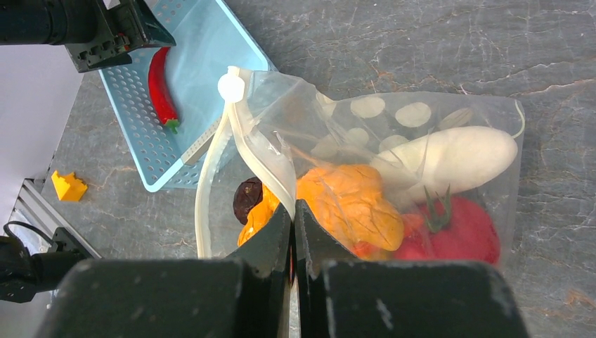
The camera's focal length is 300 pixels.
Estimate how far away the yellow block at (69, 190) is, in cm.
58.9
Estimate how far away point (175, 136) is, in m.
0.467
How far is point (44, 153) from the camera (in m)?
0.703
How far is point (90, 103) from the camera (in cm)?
61.0
